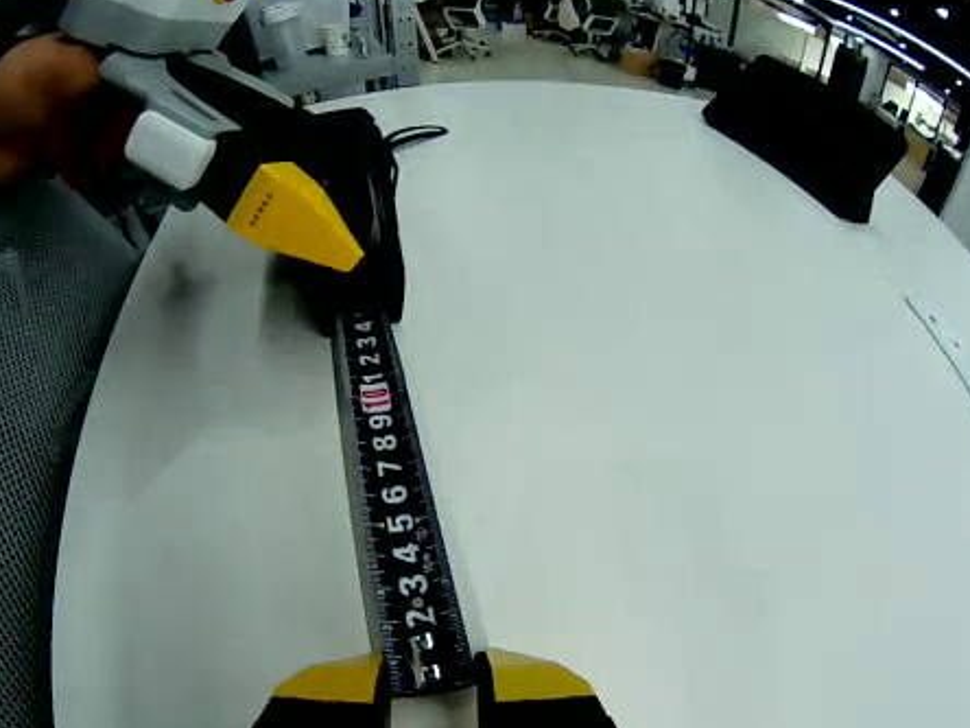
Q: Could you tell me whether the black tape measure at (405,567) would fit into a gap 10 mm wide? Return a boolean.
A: false
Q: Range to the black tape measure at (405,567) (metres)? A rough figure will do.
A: 0.13
